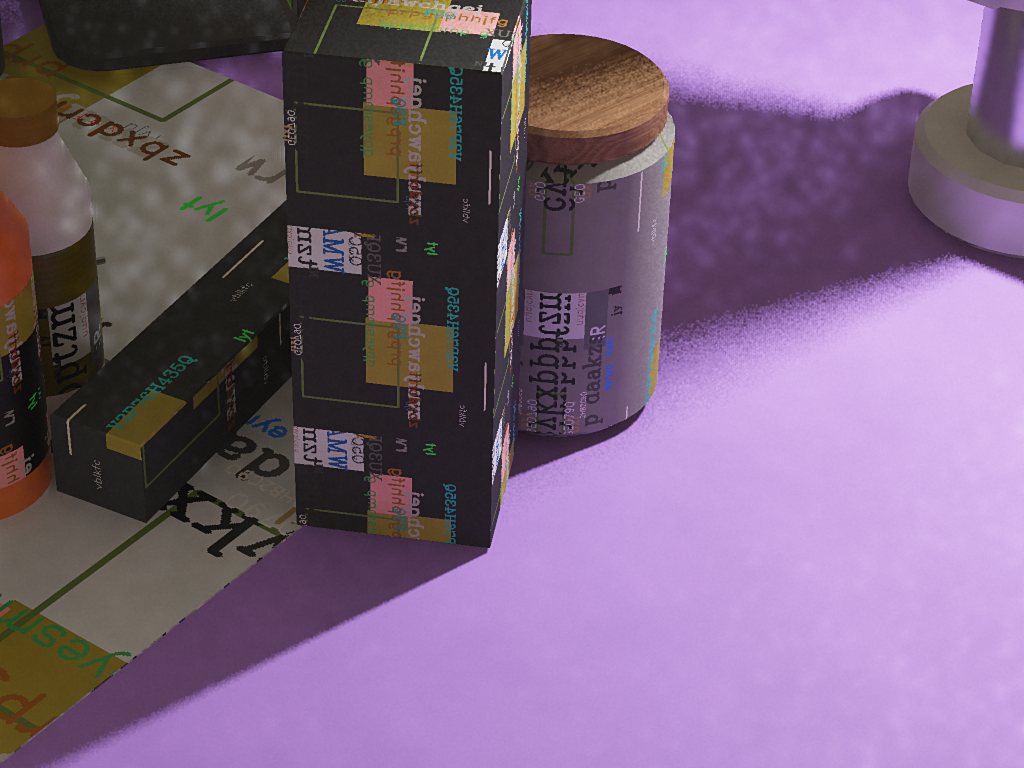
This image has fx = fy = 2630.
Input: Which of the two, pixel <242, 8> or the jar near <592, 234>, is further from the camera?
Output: pixel <242, 8>
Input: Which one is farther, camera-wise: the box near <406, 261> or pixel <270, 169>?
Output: pixel <270, 169>
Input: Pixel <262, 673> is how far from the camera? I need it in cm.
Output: around 95.2 cm
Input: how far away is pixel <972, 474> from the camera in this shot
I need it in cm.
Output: around 105.6 cm
